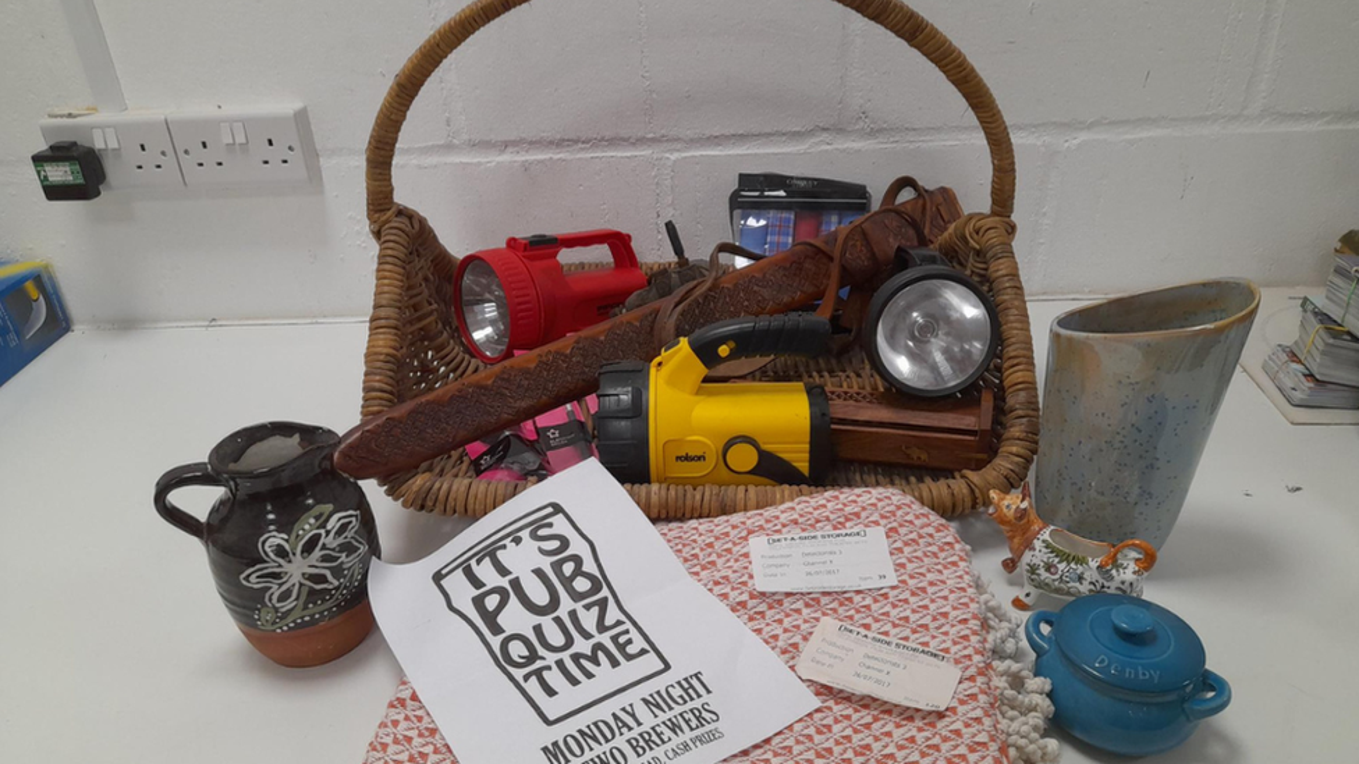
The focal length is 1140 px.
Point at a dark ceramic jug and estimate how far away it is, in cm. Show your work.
Position in the image: (284, 539)
Endpoints: (240, 430), (334, 658)
Apparent size = √((334 − 240)² + (658 − 430)²) = 247 px
Real size ≈ 17.8 cm
Depth = focal length × real size ÷ apparent size = 1140 × 17.8 ÷ 247 = 82.2 cm
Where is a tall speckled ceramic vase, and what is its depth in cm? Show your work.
Position in the image: (1135, 405)
Endpoints: (1071, 530), (1199, 283)
Apparent size = √((1199 − 1071)² + (530 − 283)²) = 278 px
Real size ≈ 21.6 cm
Depth = focal length × real size ÷ apparent size = 1140 × 21.6 ÷ 278 = 88.6 cm
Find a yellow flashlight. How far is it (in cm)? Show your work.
Position in the image: (717, 414)
Endpoints: (598, 430), (823, 391)
Apparent size = √((823 − 598)² + (430 − 391)²) = 228 px
Real size ≈ 19.4 cm
Depth = focal length × real size ÷ apparent size = 1140 × 19.4 ÷ 228 = 97.0 cm
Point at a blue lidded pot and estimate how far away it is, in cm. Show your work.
Position in the image: (1125, 674)
Endpoints: (1026, 624), (1210, 715)
Apparent size = √((1210 − 1026)² + (715 − 624)²) = 205 px
Real size ≈ 13.6 cm
Depth = focal length × real size ÷ apparent size = 1140 × 13.6 ÷ 205 = 75.6 cm
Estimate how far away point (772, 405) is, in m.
0.964
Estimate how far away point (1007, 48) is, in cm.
122.7
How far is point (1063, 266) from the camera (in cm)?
136.2
